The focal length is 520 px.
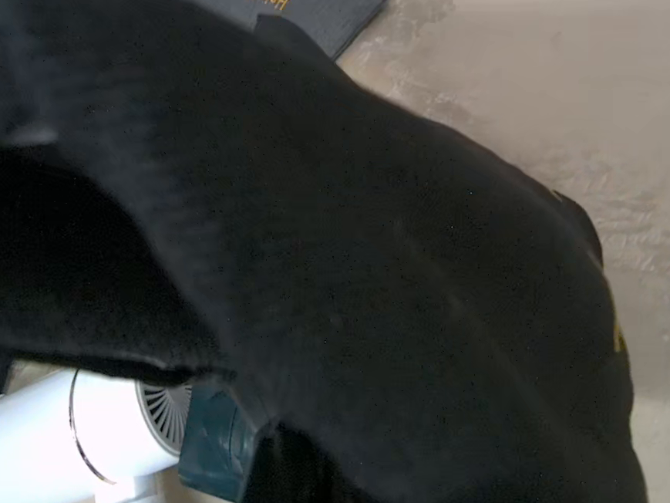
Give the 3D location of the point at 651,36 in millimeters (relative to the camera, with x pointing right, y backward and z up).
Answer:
(183, -297, 117)

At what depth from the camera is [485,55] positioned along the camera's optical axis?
0.327m

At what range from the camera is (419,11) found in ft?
1.160

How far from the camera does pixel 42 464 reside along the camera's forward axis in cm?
28.3

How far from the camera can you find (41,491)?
0.949 ft

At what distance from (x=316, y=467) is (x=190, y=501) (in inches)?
10.04

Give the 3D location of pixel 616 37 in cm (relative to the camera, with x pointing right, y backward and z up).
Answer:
(16.6, -30.4, 12.0)

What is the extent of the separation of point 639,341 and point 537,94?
5.42 inches

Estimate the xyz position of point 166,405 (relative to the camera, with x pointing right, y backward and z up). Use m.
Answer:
(-0.088, -0.279, -0.073)

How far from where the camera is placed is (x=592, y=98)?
0.299m

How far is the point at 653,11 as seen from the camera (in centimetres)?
30.1

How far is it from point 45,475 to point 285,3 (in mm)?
330

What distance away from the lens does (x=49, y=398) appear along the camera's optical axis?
28.4 cm

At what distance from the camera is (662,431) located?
0.819 ft

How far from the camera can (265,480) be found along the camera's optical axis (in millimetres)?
86
